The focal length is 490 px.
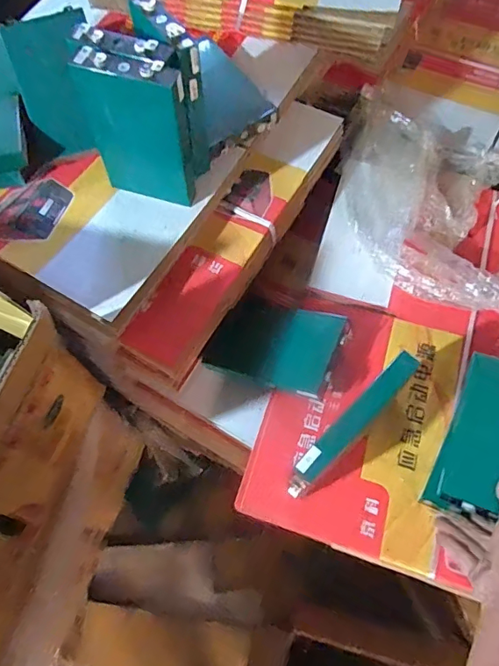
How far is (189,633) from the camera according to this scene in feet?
3.829

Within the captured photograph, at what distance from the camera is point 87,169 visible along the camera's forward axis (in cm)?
77.2

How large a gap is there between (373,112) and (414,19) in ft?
0.991

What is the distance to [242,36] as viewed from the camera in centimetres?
88.1

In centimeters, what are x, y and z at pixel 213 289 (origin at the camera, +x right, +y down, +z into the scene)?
(-5.5, -6.7, 74.0)

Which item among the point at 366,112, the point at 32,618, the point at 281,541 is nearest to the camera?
the point at 32,618

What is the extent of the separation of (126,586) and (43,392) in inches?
31.80

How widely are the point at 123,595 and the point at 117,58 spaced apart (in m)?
1.169

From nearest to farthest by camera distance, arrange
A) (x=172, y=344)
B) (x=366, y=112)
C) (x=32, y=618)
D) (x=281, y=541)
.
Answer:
(x=172, y=344) < (x=32, y=618) < (x=366, y=112) < (x=281, y=541)

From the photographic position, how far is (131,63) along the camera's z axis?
0.577 m

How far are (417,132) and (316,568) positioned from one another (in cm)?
96.8

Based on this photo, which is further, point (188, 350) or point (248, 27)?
point (248, 27)

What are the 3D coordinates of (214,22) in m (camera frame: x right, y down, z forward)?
(-0.064, -0.560, 0.877)

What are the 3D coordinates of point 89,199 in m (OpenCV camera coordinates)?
(-0.251, -0.209, 0.756)

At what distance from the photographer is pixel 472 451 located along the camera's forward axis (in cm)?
67.3

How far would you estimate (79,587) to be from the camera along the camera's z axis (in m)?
1.016

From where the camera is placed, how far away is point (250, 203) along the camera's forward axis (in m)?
0.812

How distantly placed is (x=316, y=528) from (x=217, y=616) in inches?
25.84

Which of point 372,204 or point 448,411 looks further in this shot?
point 372,204

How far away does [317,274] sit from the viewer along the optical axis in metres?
0.852

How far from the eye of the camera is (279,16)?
84.2 centimetres

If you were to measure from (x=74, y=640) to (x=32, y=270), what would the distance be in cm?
87.4

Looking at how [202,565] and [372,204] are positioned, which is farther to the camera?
[202,565]
